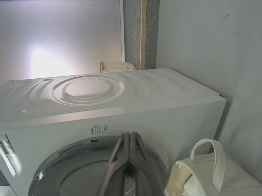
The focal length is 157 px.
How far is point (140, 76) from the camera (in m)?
0.730
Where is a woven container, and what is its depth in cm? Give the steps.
Position in the image: (117, 66)
Opposite edges: (100, 66), (135, 66)
Apparent size = 135 - 100 = 35 px
Actual size ≈ 25.1 cm
Depth = focal length * actual size / apparent size = 157 * 25.1 / 35 = 112.6 cm
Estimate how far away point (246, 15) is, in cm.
44.7
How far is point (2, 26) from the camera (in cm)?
100.7
